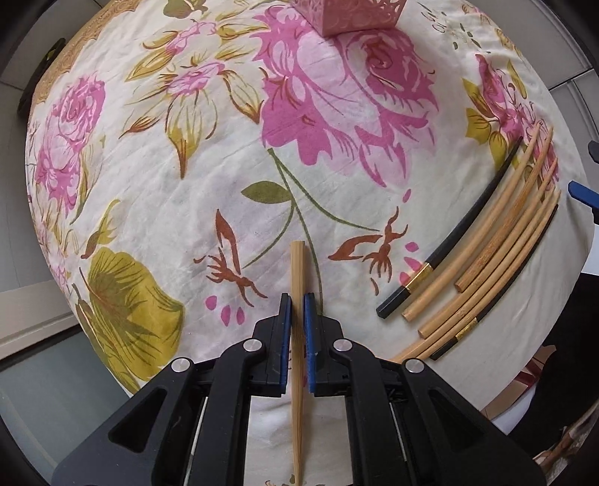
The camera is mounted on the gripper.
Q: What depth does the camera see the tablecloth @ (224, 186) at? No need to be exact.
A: The depth is 122 millimeters.
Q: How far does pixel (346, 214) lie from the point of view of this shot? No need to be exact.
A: 121 millimeters, roughly.
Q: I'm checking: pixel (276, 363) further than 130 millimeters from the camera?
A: no
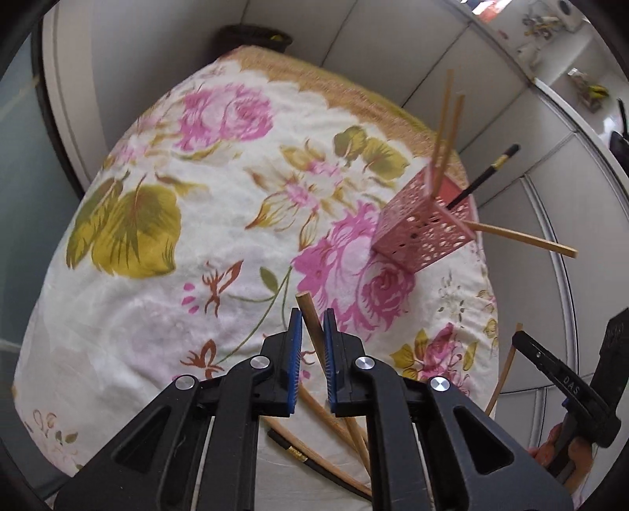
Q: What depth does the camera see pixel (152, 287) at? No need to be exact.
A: The depth is 170 millimeters.
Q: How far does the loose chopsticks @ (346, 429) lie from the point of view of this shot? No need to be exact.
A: 180 millimeters, roughly.
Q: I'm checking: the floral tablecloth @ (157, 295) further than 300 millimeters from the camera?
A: no
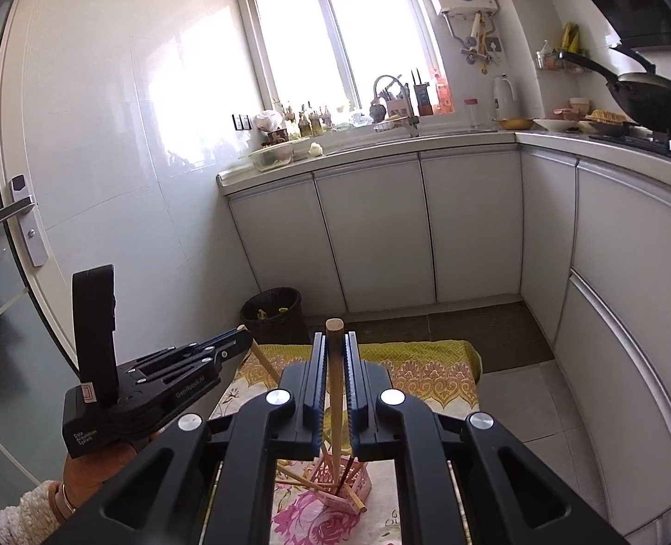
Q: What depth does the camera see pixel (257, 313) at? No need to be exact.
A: The depth is 1191 millimeters.
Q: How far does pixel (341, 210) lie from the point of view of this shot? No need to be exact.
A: 1073 millimeters, roughly.
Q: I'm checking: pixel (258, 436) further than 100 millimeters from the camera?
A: no
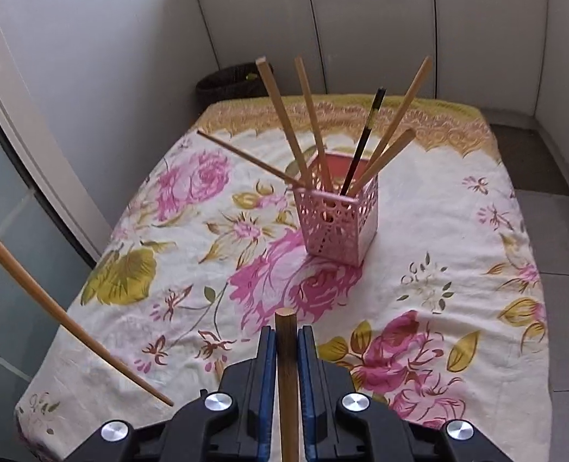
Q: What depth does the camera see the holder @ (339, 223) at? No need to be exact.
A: The depth is 333 millimeters.
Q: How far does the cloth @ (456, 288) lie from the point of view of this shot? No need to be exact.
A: 318 millimeters, roughly.
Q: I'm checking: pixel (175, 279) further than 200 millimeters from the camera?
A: yes
